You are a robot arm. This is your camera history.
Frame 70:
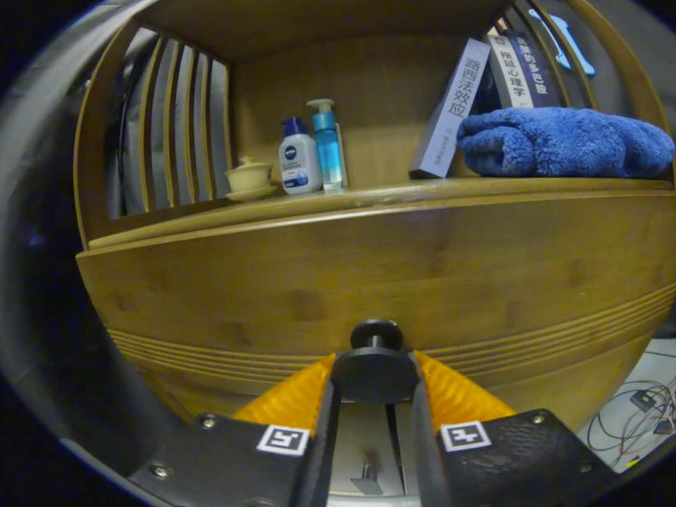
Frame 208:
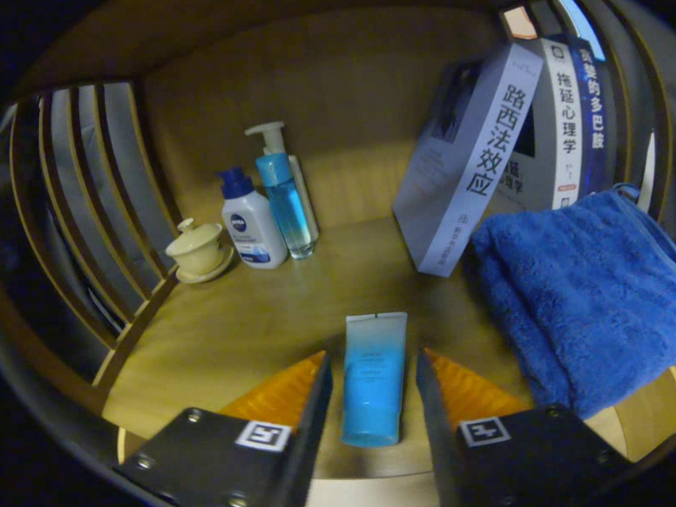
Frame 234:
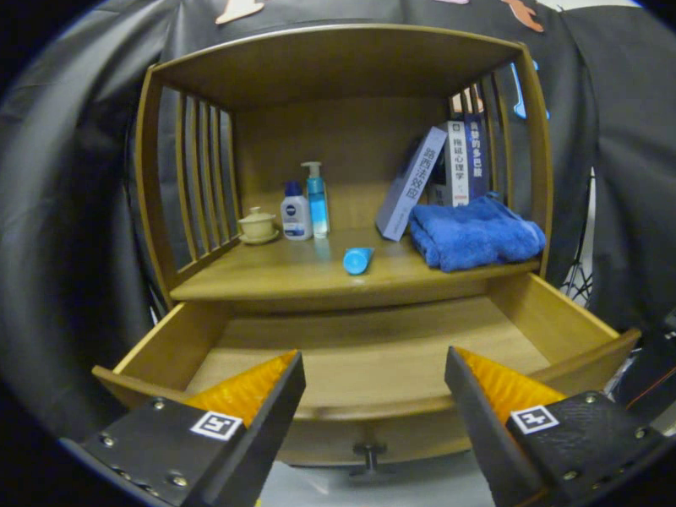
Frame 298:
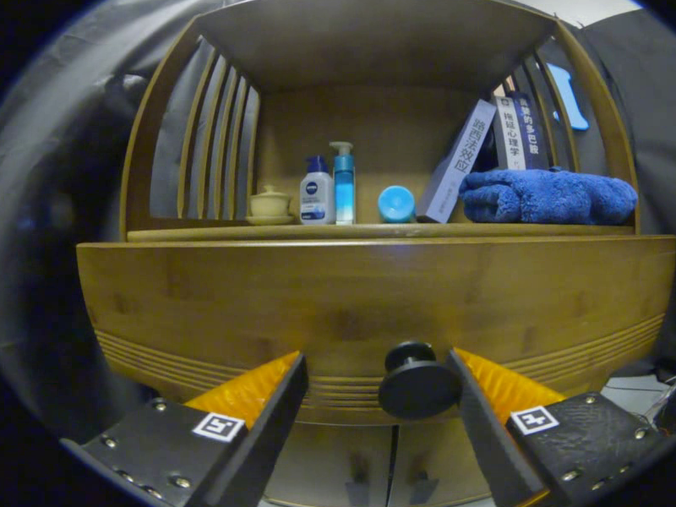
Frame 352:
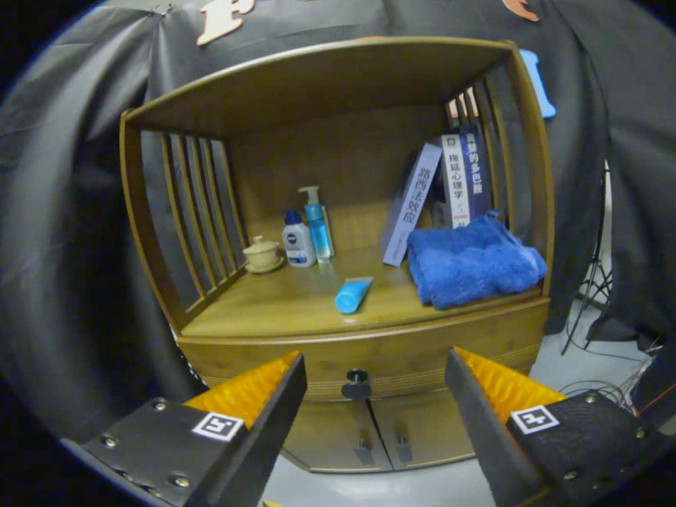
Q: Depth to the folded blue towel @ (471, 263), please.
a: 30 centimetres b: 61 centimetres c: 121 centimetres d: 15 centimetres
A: a
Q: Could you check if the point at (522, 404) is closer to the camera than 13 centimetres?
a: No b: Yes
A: b
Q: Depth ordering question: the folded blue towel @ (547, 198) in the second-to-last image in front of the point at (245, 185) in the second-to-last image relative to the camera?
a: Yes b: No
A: a
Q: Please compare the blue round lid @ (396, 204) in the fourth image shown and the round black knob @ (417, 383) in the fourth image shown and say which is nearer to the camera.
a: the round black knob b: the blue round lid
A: a
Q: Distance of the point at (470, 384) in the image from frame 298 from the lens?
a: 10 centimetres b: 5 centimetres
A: a
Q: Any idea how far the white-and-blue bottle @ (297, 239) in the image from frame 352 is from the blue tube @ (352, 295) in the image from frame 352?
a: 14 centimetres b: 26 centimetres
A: b
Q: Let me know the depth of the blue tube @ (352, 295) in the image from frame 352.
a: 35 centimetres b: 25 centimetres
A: a
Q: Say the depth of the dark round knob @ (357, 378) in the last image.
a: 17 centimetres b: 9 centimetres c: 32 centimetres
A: c
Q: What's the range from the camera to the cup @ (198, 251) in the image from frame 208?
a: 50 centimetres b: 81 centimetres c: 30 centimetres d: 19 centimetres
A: c
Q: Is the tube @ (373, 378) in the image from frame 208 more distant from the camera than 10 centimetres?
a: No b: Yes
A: b
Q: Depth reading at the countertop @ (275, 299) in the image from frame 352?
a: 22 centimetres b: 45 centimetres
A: b
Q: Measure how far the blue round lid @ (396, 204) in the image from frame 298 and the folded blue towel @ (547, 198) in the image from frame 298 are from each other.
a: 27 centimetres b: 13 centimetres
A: b
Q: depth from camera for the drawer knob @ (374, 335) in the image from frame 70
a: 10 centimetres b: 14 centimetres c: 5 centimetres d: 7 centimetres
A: b
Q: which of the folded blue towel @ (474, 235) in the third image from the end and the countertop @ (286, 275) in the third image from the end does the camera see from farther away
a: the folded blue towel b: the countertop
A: b
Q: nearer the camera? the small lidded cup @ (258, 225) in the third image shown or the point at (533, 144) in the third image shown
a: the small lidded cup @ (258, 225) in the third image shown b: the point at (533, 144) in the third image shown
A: b
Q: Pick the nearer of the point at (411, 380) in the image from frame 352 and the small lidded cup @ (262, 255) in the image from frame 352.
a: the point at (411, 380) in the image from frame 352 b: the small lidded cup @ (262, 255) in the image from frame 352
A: a
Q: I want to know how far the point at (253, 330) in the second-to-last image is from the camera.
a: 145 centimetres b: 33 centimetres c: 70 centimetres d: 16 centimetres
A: d
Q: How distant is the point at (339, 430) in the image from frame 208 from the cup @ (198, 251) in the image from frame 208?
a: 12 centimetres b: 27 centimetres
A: b
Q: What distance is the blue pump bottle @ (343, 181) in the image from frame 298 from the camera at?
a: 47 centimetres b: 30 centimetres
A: a
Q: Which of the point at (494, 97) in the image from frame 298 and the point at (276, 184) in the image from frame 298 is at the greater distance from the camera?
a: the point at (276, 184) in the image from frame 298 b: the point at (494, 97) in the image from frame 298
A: a
